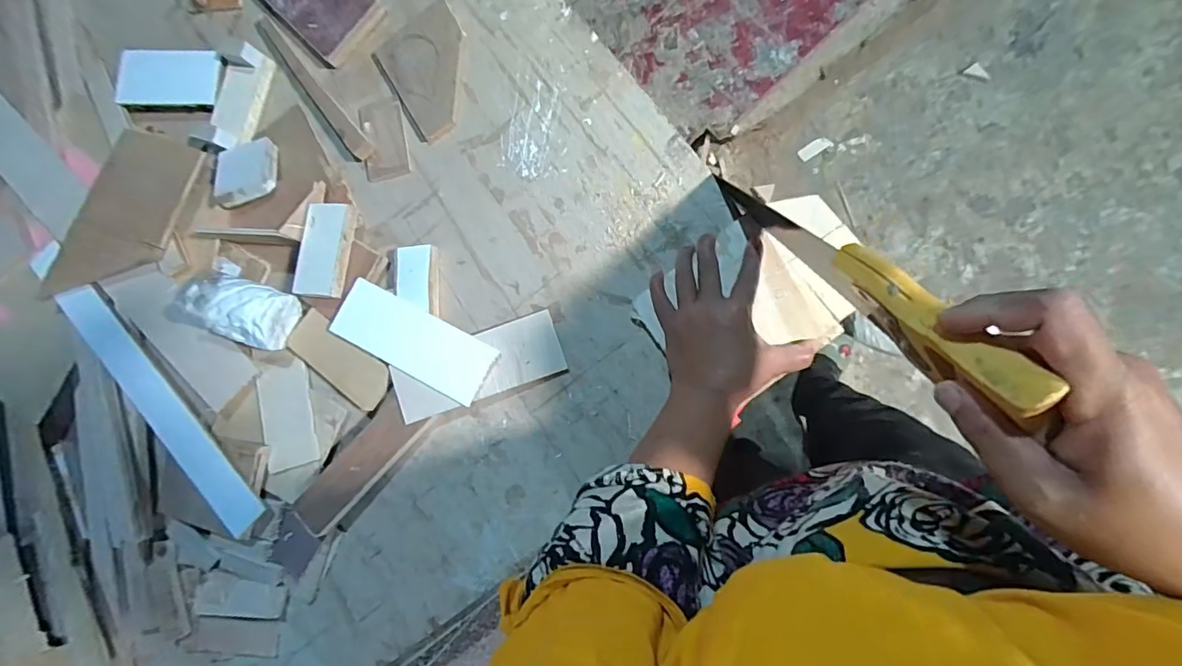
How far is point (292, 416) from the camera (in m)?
0.57
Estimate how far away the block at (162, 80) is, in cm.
63.5
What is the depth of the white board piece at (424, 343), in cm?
54.1
